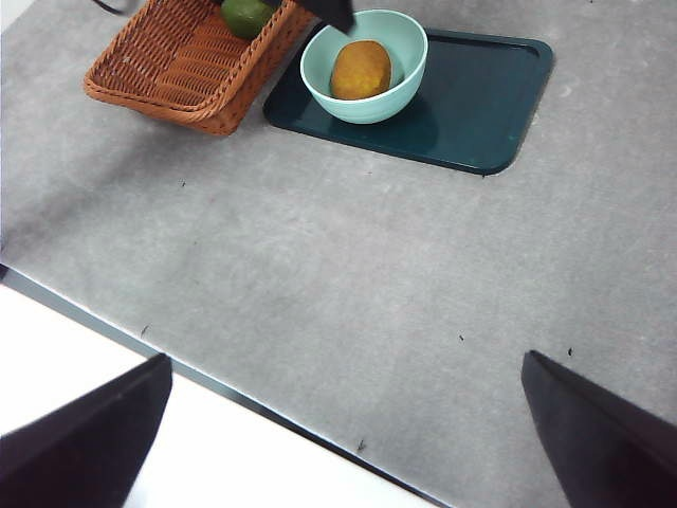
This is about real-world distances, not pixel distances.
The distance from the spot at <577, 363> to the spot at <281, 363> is 21.8 cm.
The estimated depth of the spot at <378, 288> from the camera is 39.4 cm.
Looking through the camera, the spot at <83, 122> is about 58.5 cm away.
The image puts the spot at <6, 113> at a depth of 63.0 cm.
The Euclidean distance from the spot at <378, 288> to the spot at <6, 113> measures 57.2 cm.
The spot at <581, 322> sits 34.5 cm from the camera.
